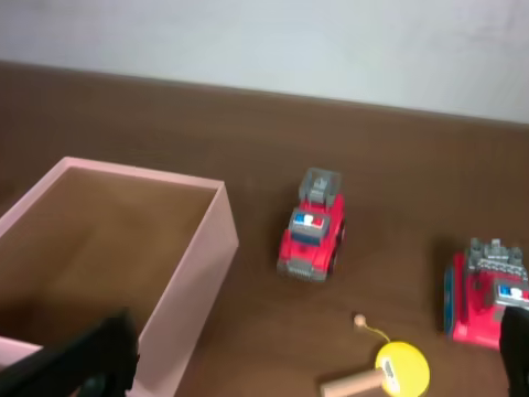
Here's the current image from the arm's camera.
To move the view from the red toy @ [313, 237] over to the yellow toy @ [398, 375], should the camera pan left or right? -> Right
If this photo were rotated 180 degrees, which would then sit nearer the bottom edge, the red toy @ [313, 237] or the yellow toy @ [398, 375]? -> The red toy
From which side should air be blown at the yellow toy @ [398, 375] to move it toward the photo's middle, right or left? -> Right
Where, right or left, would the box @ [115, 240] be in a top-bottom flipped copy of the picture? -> Left
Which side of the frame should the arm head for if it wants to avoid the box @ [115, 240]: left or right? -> Right
